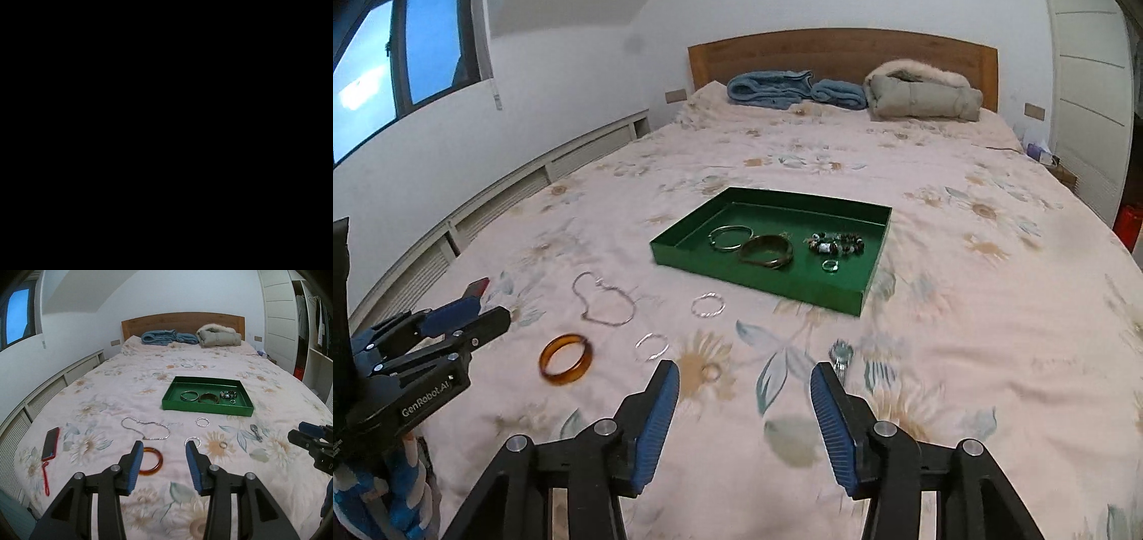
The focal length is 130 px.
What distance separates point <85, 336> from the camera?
53.2 inches
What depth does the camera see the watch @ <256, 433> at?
11.4 inches
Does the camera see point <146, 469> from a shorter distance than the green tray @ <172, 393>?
yes
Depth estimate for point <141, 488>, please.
8.7 inches
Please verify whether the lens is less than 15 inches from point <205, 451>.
yes
